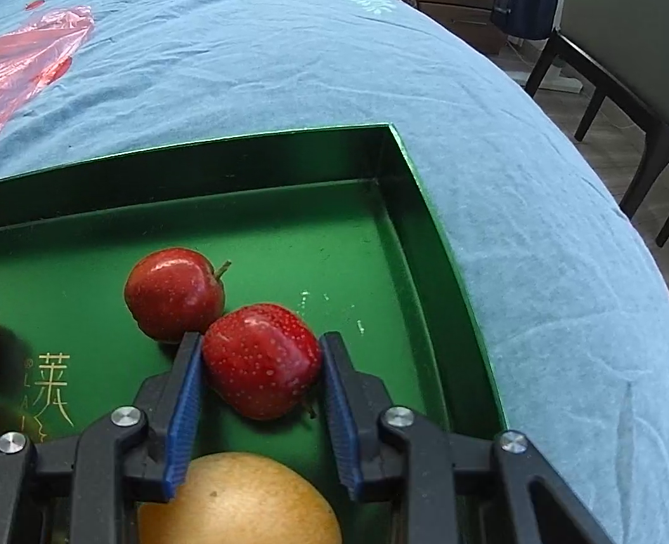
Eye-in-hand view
I need to know: is the spot at pixel 352,219 over 33 cm from the camera? True or false?
=> false
I need to know: is the spot at pixel 208,407 over 29 cm from the camera? True or false?
=> false
I need to know: is the spot at pixel 522,289 over 30 cm from the camera? True or false?
=> false
I need to know: is the spot at pixel 171,475 over 10 cm from the camera? True or false?
=> false
I need to know: is the spot at pixel 539,212 over 30 cm from the camera? True or false?
=> false
I need to know: is the spot at pixel 217,349 over 6 cm from the camera? True or false?
=> true
Please tell me the depth of the spot at pixel 122,415 as seen from the camera. In centimetres, please. Round it.
=> 7 cm
Tell me how far it is between the spot at pixel 208,407 and the spot at pixel 352,219. In centimetres, please. Round it.
=> 10 cm
